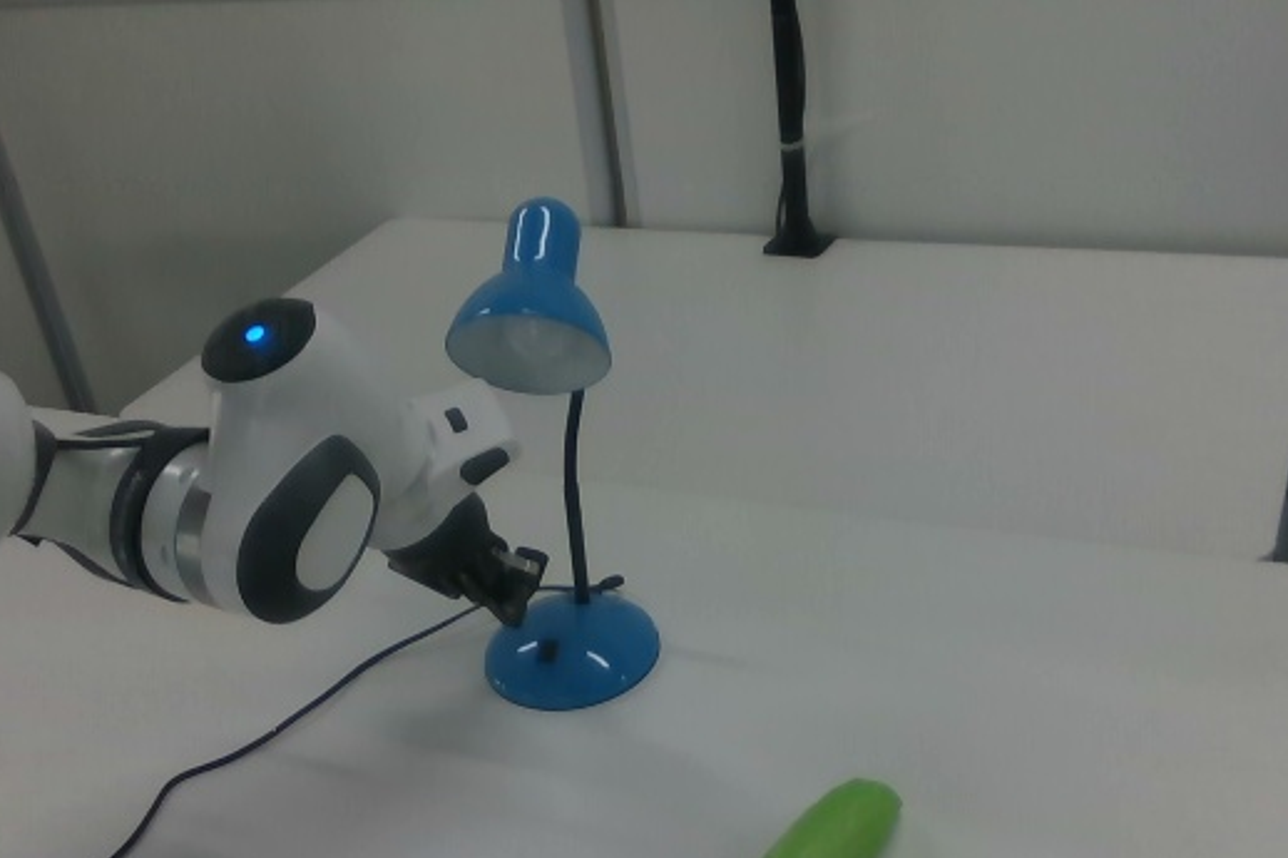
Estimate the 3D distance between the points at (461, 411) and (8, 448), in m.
0.348
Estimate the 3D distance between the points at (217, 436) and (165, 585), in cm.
9.9
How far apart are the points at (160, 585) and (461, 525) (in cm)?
20.2
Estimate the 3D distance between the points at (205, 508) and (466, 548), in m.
0.210
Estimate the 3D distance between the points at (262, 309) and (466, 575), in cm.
25.6
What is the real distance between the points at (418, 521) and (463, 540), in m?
0.054
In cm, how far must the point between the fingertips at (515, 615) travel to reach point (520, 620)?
1.5
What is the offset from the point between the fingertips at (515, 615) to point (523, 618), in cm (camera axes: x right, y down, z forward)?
0.7, 0.1, -1.9
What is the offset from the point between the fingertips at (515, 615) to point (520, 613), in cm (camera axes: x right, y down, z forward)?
0.5, -0.3, -2.3
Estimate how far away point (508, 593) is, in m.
1.083
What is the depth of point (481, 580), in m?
1.053
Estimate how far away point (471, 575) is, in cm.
104.0
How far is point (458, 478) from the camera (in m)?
0.951
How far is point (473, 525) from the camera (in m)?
1.002
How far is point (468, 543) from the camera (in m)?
1.002
